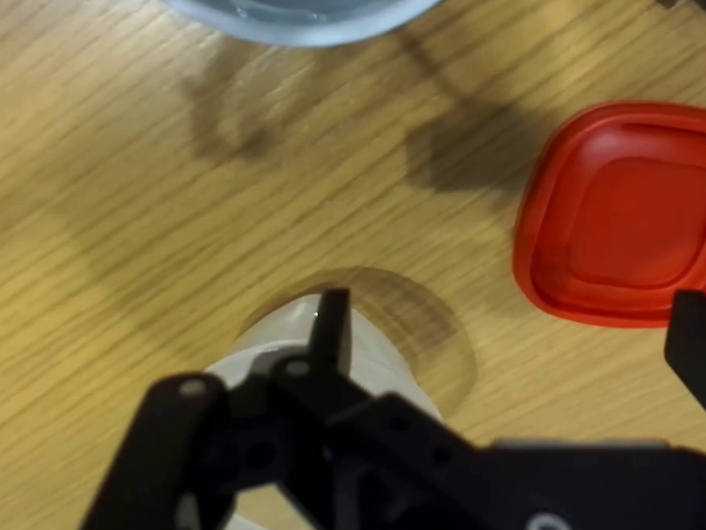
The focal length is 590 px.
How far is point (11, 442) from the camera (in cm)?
33.6
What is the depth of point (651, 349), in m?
0.33
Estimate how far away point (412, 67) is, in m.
0.24
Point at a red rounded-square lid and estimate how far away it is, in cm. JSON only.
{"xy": [643, 214], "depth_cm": 28.1}
